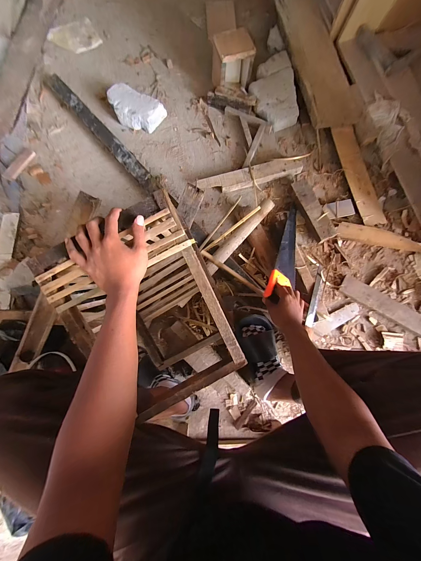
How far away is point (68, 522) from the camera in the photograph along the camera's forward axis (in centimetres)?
20.8

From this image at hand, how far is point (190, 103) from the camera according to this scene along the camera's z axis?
3.020 feet

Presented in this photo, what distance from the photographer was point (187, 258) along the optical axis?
417 mm

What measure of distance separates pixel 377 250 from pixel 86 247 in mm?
927

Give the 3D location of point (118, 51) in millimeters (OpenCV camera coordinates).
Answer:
(-398, -991, 957)

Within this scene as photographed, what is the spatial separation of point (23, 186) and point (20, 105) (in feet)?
1.158

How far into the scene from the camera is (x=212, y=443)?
427 mm

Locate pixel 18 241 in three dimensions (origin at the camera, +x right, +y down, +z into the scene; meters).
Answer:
(-0.693, -0.141, 0.800)

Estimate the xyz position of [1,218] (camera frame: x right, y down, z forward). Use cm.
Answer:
(-78.6, -23.2, 83.0)

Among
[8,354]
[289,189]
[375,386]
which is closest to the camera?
[375,386]

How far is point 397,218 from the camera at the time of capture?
2.686ft

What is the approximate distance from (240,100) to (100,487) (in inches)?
44.01

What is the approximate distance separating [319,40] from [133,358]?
1.347 meters

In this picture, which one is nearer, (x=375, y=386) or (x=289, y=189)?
(x=375, y=386)

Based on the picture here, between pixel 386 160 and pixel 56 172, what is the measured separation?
1271 millimetres

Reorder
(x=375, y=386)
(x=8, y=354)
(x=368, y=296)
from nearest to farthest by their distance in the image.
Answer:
(x=375, y=386)
(x=8, y=354)
(x=368, y=296)

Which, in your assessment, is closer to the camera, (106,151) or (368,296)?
(368,296)

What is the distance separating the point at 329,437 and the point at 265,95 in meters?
1.084

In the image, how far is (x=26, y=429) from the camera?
0.344 m

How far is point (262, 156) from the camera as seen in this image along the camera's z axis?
886 mm

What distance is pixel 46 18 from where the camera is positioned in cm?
98.3

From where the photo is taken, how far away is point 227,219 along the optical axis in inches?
32.43

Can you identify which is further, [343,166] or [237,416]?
[343,166]
